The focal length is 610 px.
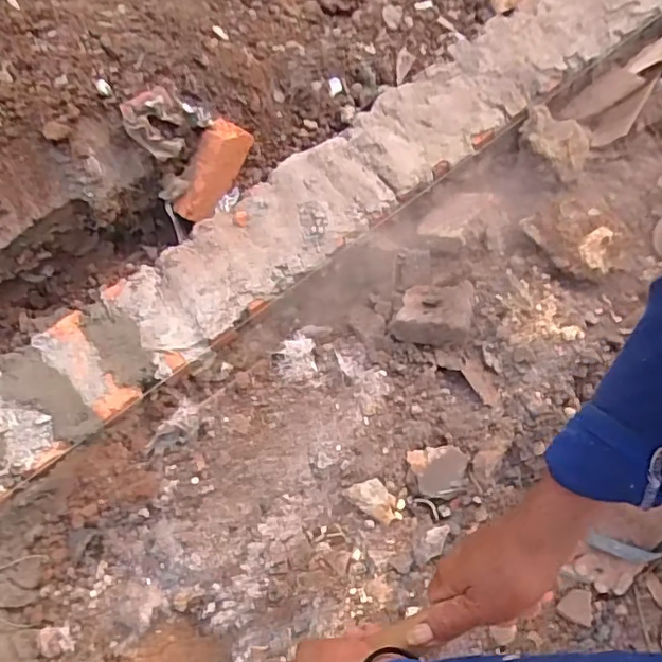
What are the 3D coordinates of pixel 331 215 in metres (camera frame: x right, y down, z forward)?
(0.001, -0.175, 0.982)

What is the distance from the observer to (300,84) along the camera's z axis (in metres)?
1.024

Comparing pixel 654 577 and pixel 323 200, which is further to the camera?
pixel 323 200

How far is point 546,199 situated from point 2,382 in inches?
34.89

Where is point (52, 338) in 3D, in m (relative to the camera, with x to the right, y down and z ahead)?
(-0.406, 0.015, 0.905)

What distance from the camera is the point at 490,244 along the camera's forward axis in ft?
3.216

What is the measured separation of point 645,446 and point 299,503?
0.512 m

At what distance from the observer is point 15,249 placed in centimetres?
90.6

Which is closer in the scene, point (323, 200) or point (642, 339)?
point (642, 339)

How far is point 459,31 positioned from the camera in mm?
1108

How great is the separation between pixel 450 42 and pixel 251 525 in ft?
2.834

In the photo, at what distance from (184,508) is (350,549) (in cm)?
24.5

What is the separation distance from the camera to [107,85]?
89.5cm

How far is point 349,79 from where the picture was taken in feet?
3.432

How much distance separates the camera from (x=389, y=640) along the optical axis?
456mm

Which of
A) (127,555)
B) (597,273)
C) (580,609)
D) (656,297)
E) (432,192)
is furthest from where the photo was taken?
(432,192)

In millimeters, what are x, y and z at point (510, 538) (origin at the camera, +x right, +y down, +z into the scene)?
(126, 147, 417)

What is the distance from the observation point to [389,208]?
997 mm

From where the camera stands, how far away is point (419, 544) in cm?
77.7

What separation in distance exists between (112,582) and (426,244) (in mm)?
686

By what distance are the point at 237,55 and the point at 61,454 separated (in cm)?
66.1

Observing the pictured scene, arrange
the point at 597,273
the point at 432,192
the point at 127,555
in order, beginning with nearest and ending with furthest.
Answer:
the point at 127,555 < the point at 597,273 < the point at 432,192
